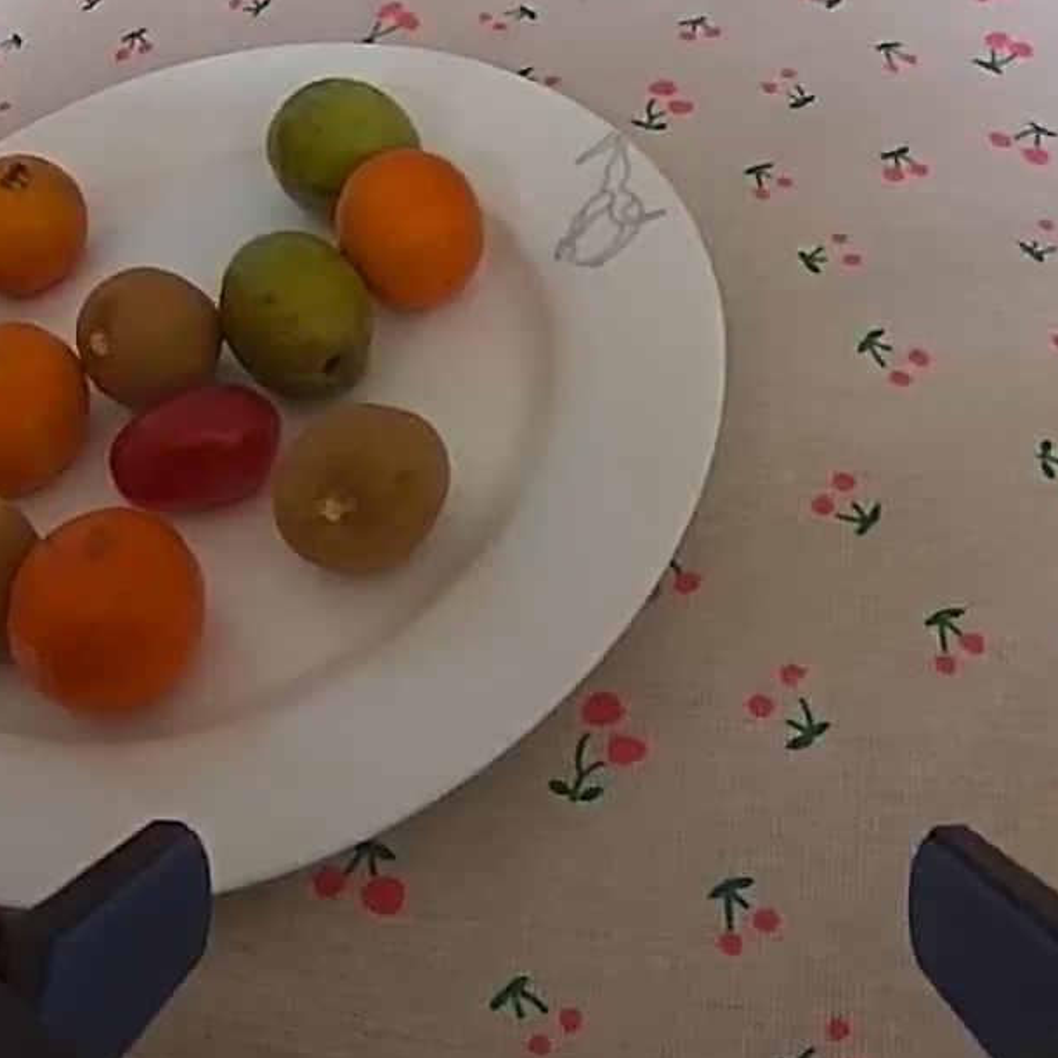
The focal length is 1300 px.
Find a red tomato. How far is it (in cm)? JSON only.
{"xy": [205, 450], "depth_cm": 21.5}
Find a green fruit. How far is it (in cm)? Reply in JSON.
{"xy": [292, 300], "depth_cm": 21.9}
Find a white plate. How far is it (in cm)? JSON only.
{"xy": [330, 708], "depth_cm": 19.5}
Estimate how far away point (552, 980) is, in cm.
17.8
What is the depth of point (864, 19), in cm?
29.6
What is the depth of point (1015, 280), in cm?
24.3
